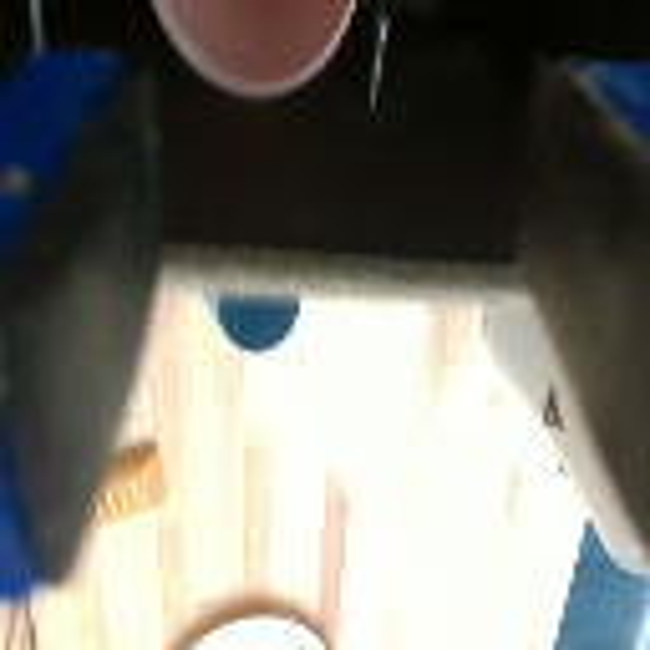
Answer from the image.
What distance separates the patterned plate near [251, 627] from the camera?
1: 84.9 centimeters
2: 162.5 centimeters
1
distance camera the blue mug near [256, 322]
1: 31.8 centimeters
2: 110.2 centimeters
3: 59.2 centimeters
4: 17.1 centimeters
3
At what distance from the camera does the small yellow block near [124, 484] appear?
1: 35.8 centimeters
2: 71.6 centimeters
2
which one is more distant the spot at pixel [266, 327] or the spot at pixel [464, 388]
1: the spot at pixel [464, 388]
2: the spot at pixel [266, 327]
1
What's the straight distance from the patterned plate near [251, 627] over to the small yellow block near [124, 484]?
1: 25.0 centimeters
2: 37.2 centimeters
1
